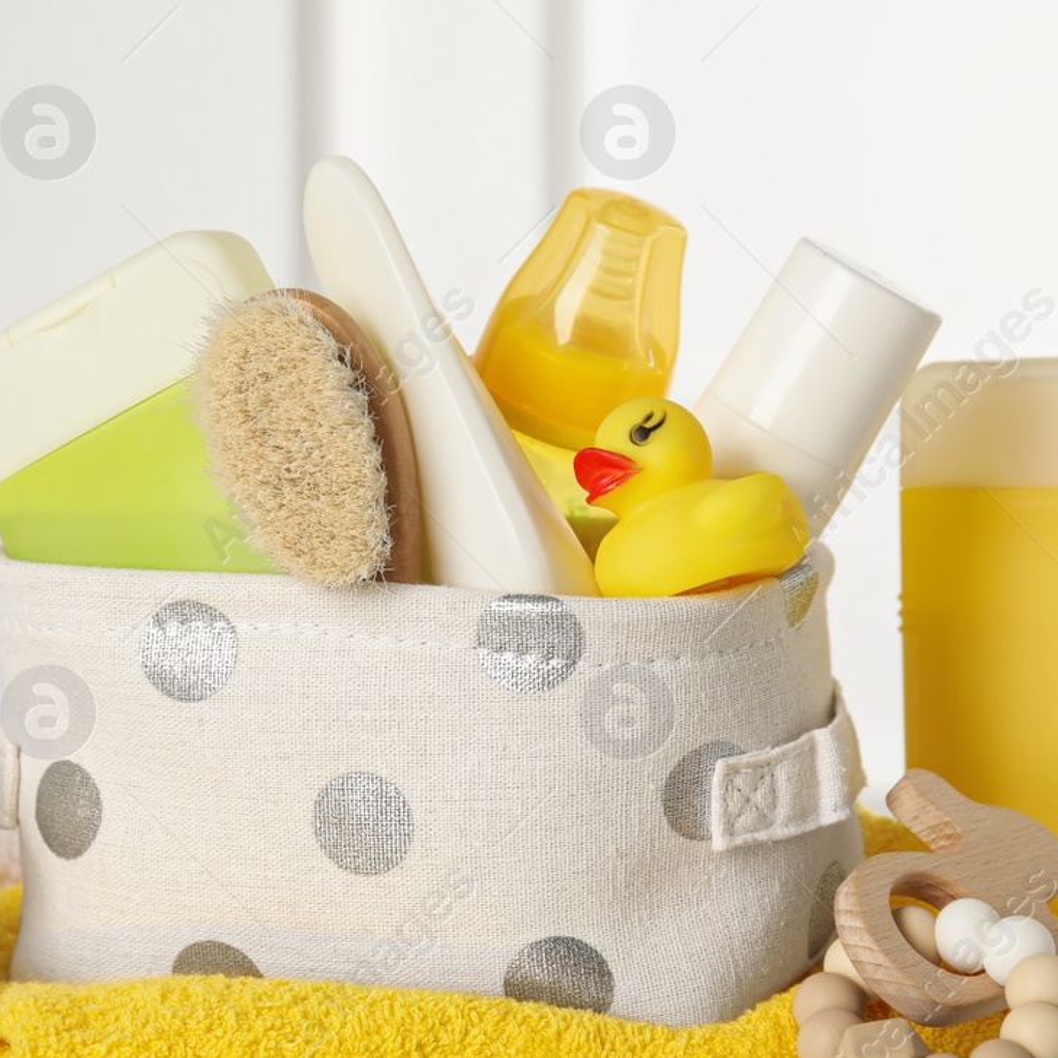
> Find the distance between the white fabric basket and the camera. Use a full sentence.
The white fabric basket has a depth from the camera of 26.7 inches.
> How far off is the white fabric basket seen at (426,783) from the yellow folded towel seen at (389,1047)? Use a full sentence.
Going straight from the yellow folded towel seen at (389,1047) to the white fabric basket seen at (426,783) covers 2.5 inches.
